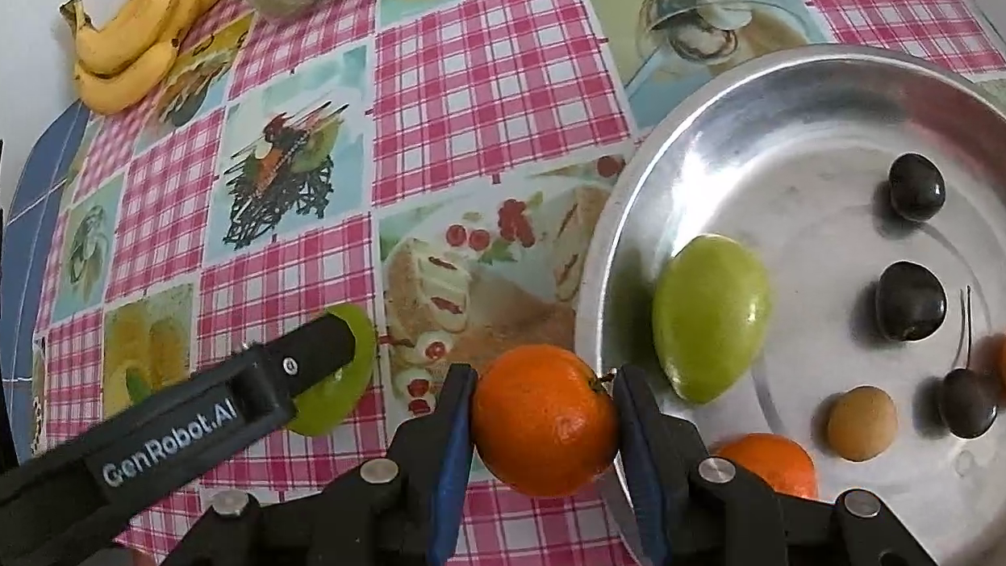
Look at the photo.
hey which is further back, the green mango or the silver plate -> the silver plate
How long is the green mango physically (inches)? -> 2.1 in
Compute the norm of the vector from the green mango at (713, 319) to the silver plate at (770, 117). Use inches. -> 3.6 in
